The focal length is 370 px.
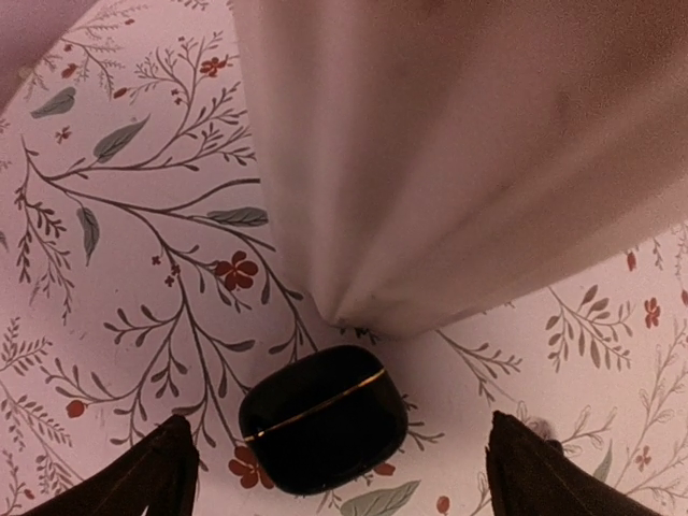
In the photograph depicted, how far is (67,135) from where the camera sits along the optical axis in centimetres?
14.7

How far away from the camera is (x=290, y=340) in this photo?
133mm

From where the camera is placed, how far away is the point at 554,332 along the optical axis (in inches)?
5.52

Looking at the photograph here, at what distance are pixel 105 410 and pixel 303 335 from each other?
8.9cm

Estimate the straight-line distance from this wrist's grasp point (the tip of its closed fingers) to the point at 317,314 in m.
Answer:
0.051

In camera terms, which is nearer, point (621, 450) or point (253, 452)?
point (253, 452)

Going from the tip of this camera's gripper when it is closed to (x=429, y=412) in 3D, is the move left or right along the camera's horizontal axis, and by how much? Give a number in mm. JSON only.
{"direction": "right", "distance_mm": 34}

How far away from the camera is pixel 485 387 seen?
0.133 metres

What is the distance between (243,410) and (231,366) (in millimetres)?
23

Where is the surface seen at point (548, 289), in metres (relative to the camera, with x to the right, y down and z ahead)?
(0.093, 0.016, 0.145)

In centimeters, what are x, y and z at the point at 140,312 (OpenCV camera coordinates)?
(-8.0, 2.4, 13.0)

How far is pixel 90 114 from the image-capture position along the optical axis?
0.496ft

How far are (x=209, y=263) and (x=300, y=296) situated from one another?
0.038 meters

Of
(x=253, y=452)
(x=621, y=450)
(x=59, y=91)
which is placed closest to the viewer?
(x=253, y=452)

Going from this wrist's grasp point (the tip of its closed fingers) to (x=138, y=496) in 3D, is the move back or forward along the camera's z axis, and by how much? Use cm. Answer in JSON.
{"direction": "back", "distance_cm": 3.4}

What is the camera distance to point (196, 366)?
12.7 cm

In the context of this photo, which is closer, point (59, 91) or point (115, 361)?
point (115, 361)

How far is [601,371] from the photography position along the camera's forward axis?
5.39 inches

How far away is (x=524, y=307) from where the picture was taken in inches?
5.59

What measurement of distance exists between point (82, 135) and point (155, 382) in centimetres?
12.6

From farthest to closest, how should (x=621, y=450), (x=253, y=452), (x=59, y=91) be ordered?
1. (x=59, y=91)
2. (x=621, y=450)
3. (x=253, y=452)

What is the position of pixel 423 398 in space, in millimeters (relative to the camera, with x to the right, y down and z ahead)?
(31, 55, 130)

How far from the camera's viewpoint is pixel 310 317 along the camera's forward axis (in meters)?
0.135

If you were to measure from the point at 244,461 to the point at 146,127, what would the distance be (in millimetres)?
152

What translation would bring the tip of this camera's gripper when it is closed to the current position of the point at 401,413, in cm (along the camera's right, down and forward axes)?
(2.0, 0.1, 1.9)

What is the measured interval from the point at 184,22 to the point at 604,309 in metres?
0.271
